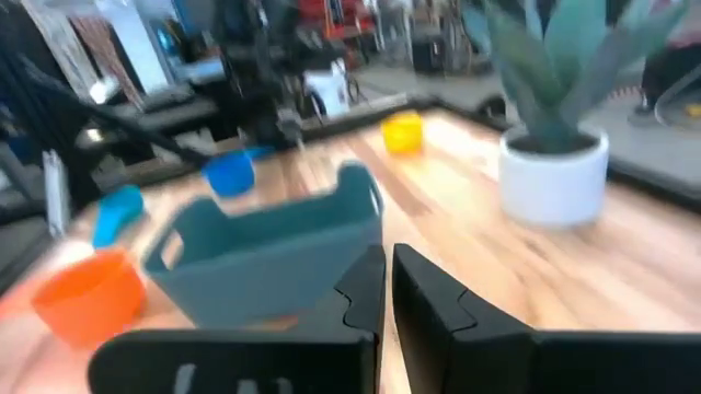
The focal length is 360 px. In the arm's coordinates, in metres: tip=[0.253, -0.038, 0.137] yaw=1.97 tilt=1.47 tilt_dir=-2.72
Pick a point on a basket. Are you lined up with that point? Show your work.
Basket: pixel (264, 258)
Going straight down, the gripper lands: below the image
Gap right in the image ≈ -0.098 m
Gap up in the image ≈ 0.131 m
Image right, in the arm's axes = (cos(yaw), sin(yaw)) = (cos(1.97), sin(1.97)) = (-0.389, 0.921)
Image up, in the arm's axes = (-sin(yaw), cos(yaw)) = (-0.921, -0.389)
Move = gap right × image right + gap up × image up = -0.098 × (-0.389, 0.921) + 0.131 × (-0.921, -0.389) = (-0.083, -0.141) m
New position = tip + move = (0.253, -0.038) + (-0.083, -0.141) = (0.170, -0.179) m
Length of the move = √((-0.083)² + (-0.141)²) = 0.164 m
Lined up (within 0.02 m)? 0.164 ≥ 0.02, so no
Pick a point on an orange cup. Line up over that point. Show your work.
Orange cup: pixel (89, 301)
Going straight down, the gripper lands: below the image
Gap right in the image ≈ -0.271 m
Gap up in the image ≈ 0.147 m
Image right, in the arm's axes = (cos(yaw), sin(yaw)) = (cos(1.97), sin(1.97)) = (-0.389, 0.921)
Image up, in the arm's axes = (-sin(yaw), cos(yaw)) = (-0.921, -0.389)
Move = gap right × image right + gap up × image up = -0.271 × (-0.389, 0.921) + 0.147 × (-0.921, -0.389) = (-0.030, -0.307) m
New position = tip + move = (0.253, -0.038) + (-0.030, -0.307) = (0.223, -0.345) m
Length of the move = √((-0.030)² + (-0.307)²) = 0.308 m
Lined up already (within 0.02 m)? 0.308 ≥ 0.02, so no
